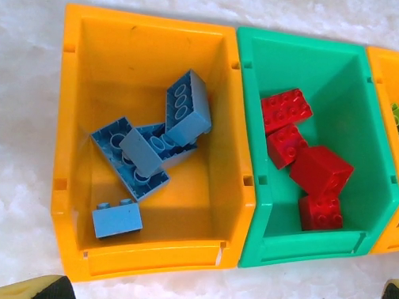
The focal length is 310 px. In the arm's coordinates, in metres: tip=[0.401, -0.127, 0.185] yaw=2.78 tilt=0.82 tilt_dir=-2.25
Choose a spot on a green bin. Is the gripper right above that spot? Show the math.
Green bin: pixel (355, 98)
Spot straight below the gripper: (156, 285)
Offset right in the picture ≈ 0.152 m
Offset up in the picture ≈ 0.157 m
Picture right, in the arm's axes = (cos(yaw), sin(yaw)) = (cos(2.78), sin(2.78)) = (-0.935, 0.354)
Picture up, in the arm's axes = (-sin(yaw), cos(yaw)) = (-0.354, -0.935)
Move = offset right × picture right + offset up × picture up = 0.152 × (-0.935, 0.354) + 0.157 × (-0.354, -0.935) = (-0.198, -0.093) m
Target = tip + move = (0.401, -0.127) + (-0.198, -0.093) = (0.203, -0.220) m
Distance to move = √((-0.198)² + (-0.093)²) = 0.219 m
Lined up (within 0.02 m)? 0.219 ≥ 0.02, so no
